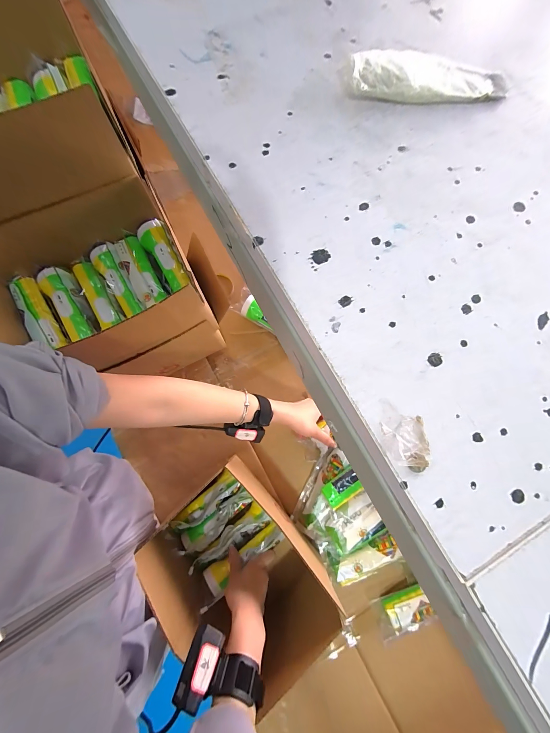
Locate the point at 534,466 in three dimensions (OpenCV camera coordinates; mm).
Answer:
(104, 40, 111)

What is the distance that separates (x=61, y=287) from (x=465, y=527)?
54.8cm

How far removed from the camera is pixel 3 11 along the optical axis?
30.6 centimetres

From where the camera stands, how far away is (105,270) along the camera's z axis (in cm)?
44.2

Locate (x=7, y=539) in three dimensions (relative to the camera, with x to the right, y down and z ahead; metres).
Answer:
(-0.193, 0.124, 0.199)

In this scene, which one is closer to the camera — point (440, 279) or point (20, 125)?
point (440, 279)

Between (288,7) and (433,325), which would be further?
(288,7)

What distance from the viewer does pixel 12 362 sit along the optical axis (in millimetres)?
222

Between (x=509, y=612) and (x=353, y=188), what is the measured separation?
0.611ft

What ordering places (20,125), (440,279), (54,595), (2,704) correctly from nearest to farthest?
(440,279) → (2,704) → (54,595) → (20,125)

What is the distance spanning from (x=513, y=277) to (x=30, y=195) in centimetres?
48.0

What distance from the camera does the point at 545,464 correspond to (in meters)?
0.111

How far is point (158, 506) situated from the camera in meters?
0.575

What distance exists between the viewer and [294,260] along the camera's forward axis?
0.424 ft

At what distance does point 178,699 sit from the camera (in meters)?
0.304

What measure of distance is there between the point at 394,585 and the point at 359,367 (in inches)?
25.04

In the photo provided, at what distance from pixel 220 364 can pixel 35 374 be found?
1.370ft

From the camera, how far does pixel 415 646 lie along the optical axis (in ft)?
1.765

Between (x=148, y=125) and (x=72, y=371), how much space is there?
0.806 metres

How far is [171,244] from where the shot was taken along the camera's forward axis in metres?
0.442

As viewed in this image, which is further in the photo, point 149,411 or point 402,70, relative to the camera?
point 149,411

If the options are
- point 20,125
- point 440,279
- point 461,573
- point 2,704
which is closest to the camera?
point 461,573

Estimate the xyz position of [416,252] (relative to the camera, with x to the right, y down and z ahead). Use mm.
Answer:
(67, -54, 132)
